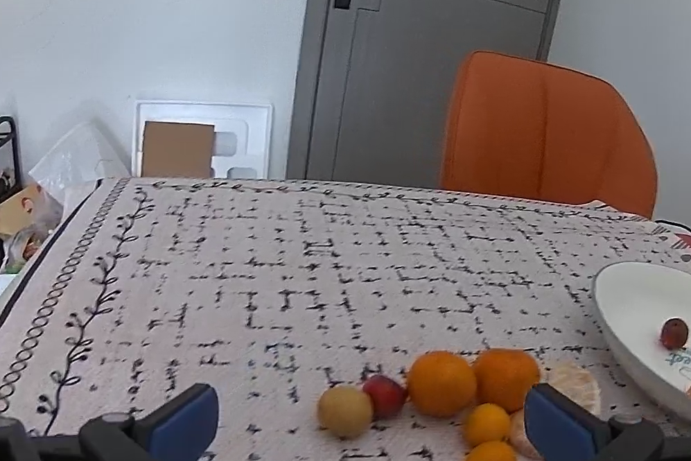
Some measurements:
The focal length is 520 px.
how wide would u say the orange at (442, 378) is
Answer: 3.7 cm
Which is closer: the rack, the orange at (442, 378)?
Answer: The orange
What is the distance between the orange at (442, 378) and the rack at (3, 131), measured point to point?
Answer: 181.3 cm
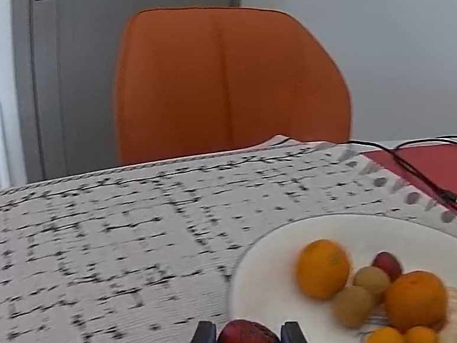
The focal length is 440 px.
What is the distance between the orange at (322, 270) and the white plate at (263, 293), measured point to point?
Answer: 4.3 cm
